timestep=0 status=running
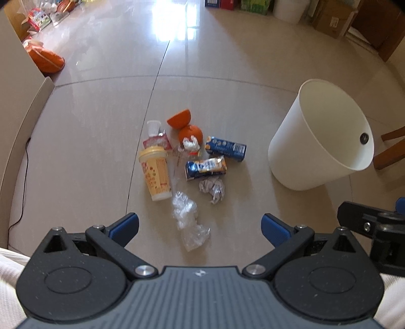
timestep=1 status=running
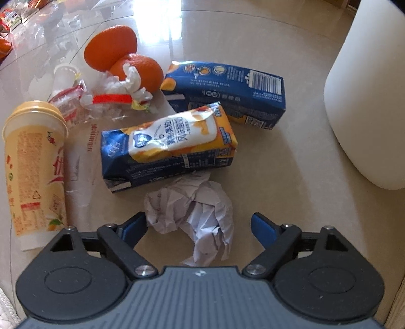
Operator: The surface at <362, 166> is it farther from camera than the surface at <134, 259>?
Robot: yep
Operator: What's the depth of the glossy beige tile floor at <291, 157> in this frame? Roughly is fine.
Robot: 186 mm
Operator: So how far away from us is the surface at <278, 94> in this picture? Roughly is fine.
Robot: 153 mm
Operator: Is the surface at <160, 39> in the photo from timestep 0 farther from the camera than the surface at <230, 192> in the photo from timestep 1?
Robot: yep
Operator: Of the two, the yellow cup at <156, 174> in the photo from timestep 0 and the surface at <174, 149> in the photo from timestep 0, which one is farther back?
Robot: the surface at <174, 149> in the photo from timestep 0
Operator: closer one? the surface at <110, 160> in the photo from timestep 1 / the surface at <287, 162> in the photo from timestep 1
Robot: the surface at <110, 160> in the photo from timestep 1
